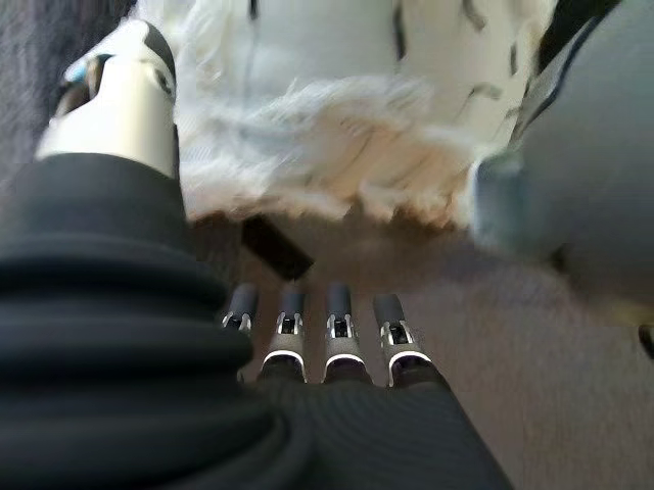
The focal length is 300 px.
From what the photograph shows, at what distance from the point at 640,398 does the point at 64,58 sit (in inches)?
19.80

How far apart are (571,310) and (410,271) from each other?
15.3 centimetres

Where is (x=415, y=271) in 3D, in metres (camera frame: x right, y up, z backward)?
(0.138, -0.026, -0.363)

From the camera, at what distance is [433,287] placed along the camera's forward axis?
0.356 meters

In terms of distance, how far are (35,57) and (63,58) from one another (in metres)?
0.012

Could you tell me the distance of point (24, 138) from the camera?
0.484 feet

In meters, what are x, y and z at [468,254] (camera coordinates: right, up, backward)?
(0.184, -0.005, -0.331)

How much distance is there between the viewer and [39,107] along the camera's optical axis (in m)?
0.148

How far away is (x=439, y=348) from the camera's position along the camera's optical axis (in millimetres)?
363

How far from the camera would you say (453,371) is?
1.181 ft

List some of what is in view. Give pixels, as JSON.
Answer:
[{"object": "cushion", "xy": [337, 92]}]

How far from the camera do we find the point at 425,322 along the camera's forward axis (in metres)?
0.366

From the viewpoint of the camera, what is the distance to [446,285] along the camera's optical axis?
34.8cm

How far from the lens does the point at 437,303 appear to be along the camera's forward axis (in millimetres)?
357
